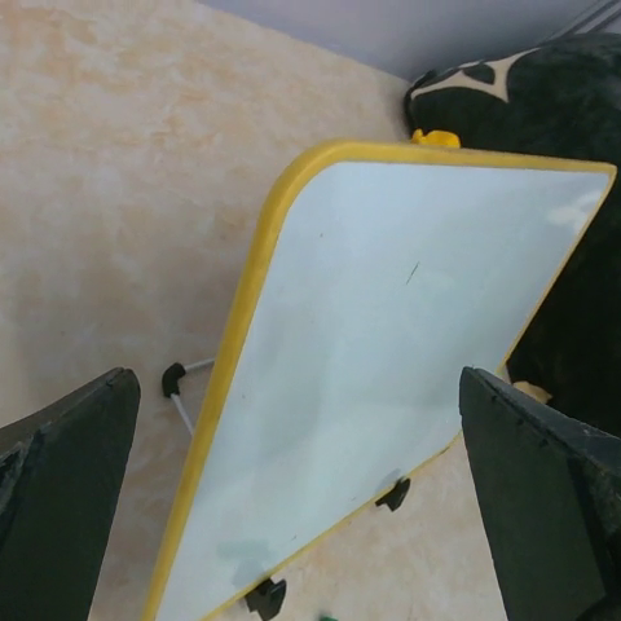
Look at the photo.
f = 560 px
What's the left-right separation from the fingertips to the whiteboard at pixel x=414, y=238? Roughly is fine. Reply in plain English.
The left/right gap between the gripper fingers and the whiteboard at pixel x=414, y=238 measures 5 centimeters to the right.
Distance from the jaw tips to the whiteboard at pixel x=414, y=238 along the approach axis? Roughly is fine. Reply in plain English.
To be level with the whiteboard at pixel x=414, y=238, the gripper must still advance 9 centimeters.
